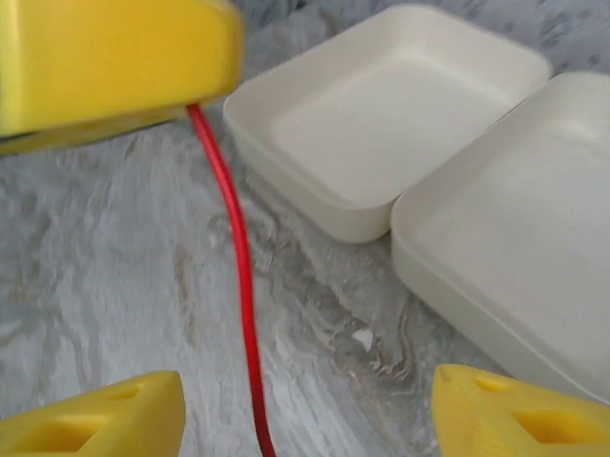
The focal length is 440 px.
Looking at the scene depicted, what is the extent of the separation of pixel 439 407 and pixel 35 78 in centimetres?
9.5

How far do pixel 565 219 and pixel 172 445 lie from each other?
1.661ft

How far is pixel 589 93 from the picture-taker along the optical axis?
529mm

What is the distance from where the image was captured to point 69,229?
517 mm

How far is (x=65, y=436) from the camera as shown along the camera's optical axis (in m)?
0.07

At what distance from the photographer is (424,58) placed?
0.67 meters

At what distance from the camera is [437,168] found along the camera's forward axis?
0.44 metres

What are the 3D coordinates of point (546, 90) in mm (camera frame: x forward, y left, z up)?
(517, -287, 164)

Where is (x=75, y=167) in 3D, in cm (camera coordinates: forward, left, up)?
(58.1, 30.7, 8.1)

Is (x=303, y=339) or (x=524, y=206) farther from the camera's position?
(x=524, y=206)

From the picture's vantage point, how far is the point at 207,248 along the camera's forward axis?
49.0cm

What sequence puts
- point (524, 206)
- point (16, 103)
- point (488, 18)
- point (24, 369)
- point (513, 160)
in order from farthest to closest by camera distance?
point (488, 18) → point (513, 160) → point (524, 206) → point (24, 369) → point (16, 103)

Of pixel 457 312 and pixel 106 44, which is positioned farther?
pixel 457 312

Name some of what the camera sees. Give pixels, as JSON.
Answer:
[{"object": "red cable", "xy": [243, 290]}]

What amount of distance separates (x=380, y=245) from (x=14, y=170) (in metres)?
0.50

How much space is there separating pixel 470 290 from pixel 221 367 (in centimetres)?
25.3

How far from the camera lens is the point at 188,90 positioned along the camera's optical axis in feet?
0.26

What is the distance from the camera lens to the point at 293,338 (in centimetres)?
42.1
